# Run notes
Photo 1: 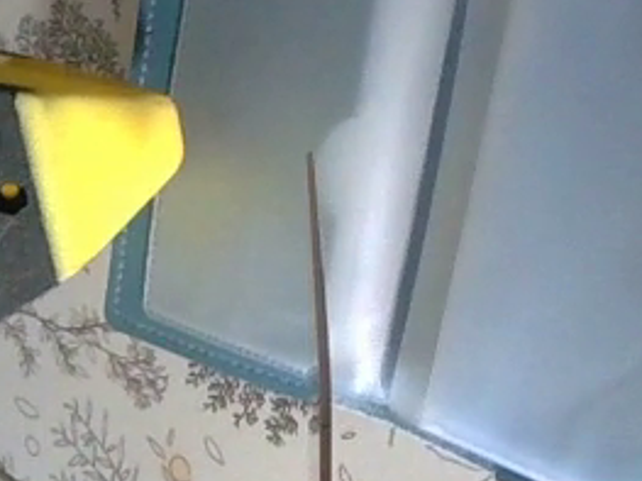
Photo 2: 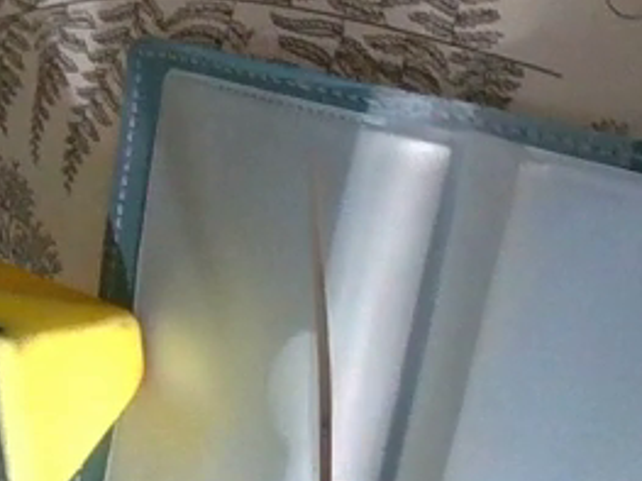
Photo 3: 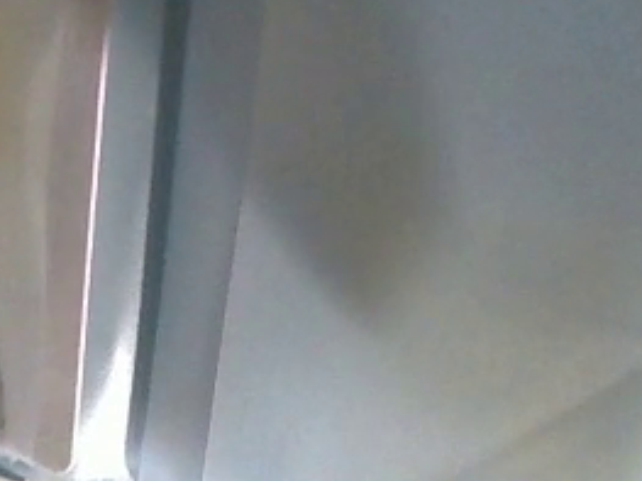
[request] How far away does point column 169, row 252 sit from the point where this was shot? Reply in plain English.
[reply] 11.1 centimetres or so.
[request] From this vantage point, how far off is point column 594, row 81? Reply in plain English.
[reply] 8.8 centimetres from the camera.
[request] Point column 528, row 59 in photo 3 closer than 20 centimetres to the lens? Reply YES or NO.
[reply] YES
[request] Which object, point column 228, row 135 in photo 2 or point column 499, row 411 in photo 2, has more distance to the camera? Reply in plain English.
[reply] That's point column 228, row 135 in photo 2.
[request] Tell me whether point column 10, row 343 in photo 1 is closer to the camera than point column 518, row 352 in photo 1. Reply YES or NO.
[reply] NO
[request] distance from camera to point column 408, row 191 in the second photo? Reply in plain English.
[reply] The depth is 15.2 centimetres.
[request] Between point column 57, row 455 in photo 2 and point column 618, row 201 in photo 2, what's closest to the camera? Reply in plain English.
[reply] That would be point column 618, row 201 in photo 2.
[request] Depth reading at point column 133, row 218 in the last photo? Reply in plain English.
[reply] Estimated at 11.2 centimetres.
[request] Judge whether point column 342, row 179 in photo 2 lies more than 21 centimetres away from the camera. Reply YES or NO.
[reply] NO
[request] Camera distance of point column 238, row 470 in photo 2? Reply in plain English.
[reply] 17.0 centimetres or so.
